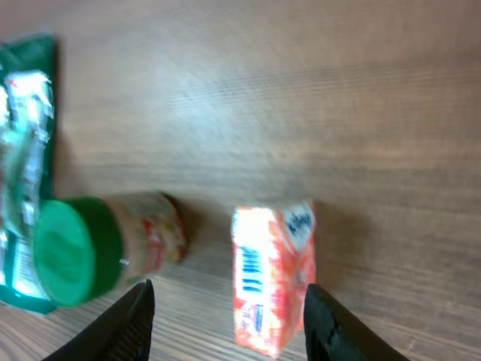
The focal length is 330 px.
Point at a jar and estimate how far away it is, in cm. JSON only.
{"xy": [107, 239], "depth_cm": 18.9}
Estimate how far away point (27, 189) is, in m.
0.333
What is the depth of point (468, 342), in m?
0.159
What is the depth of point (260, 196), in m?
0.217
